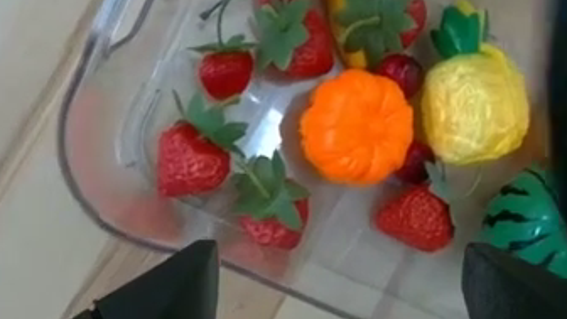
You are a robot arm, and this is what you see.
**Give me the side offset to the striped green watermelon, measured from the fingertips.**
right by 0.09 m

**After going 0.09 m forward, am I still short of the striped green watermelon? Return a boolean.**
true

